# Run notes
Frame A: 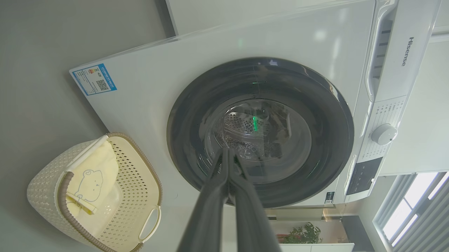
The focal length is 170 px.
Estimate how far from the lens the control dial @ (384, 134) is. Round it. Approx. 41 cm
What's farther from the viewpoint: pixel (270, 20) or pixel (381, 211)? Pixel (381, 211)
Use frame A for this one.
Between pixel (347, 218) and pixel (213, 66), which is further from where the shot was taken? Pixel (347, 218)
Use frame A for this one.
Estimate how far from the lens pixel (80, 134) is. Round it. Approx. 48 cm
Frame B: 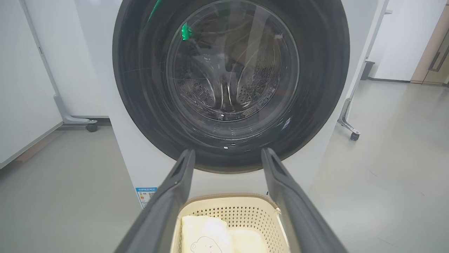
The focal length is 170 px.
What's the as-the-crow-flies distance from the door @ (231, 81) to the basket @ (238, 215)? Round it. Approx. 39 cm
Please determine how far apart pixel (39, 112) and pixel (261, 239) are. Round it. Approx. 122 cm
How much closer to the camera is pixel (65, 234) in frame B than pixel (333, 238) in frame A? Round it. 249 cm
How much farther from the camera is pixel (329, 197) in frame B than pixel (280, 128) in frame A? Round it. 23 cm
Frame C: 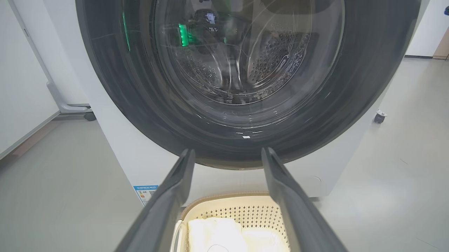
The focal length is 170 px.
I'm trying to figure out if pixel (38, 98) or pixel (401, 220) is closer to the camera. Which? Pixel (401, 220)
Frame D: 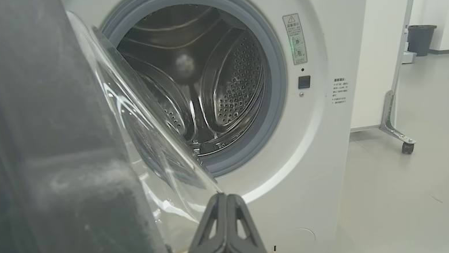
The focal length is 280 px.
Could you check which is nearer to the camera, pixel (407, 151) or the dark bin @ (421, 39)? Pixel (407, 151)
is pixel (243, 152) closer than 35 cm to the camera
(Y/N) N
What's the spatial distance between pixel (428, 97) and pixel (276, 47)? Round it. Approx. 182 cm
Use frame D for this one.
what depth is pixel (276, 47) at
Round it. Approx. 49 cm
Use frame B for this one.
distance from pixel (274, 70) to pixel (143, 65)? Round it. Approx. 29 cm
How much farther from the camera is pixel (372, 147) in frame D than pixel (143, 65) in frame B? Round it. 92 cm
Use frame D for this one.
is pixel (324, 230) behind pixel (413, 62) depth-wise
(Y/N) N
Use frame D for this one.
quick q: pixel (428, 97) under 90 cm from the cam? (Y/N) N
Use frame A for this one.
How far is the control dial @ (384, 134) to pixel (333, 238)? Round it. Approx. 355 cm
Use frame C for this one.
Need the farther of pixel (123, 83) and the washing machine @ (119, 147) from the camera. The washing machine @ (119, 147)
